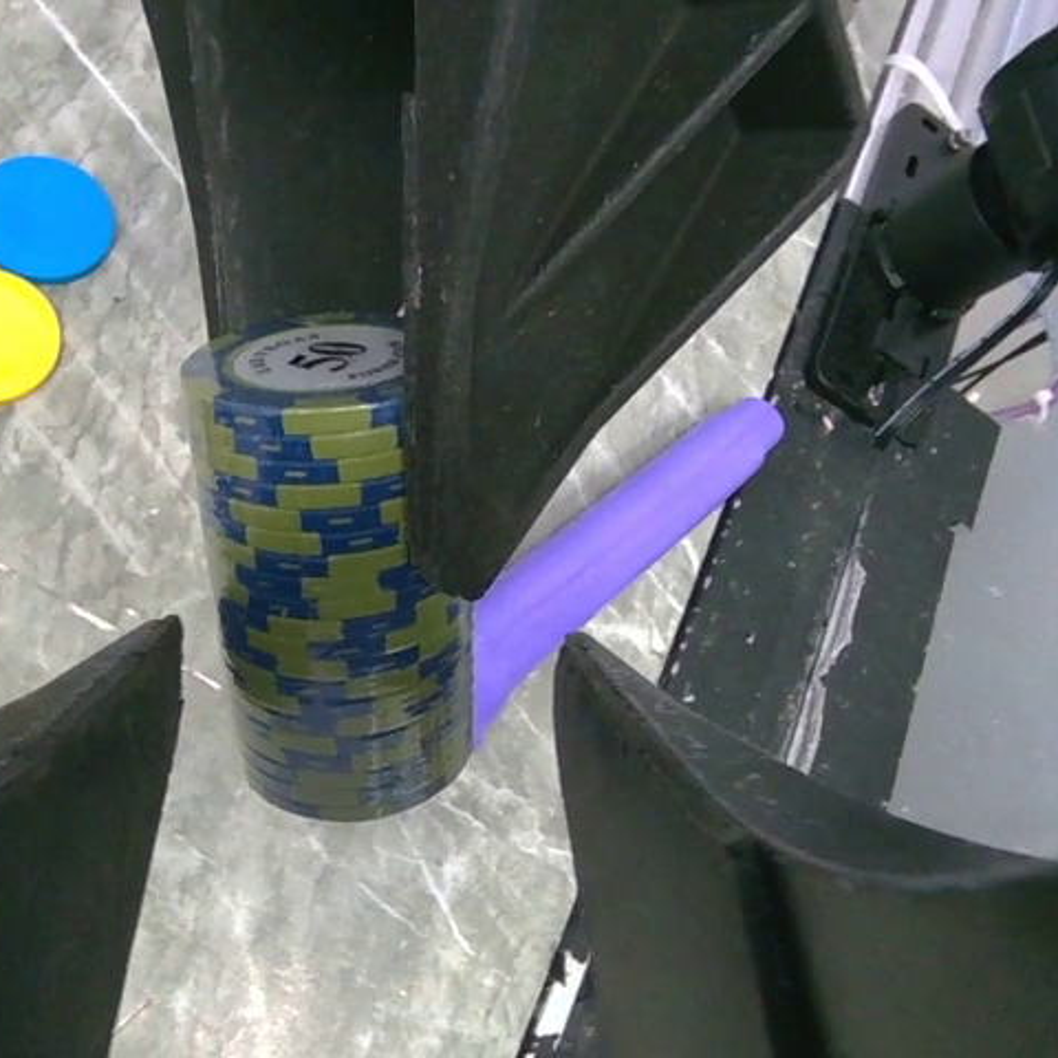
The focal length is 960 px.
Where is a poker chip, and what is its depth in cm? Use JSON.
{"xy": [347, 640], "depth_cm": 12.7}
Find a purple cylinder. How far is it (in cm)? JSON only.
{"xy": [574, 574], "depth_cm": 34.6}
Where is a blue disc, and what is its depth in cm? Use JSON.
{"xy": [40, 210], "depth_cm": 34.5}
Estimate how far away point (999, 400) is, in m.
0.487
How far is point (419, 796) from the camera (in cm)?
14.5
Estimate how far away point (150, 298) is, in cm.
35.6
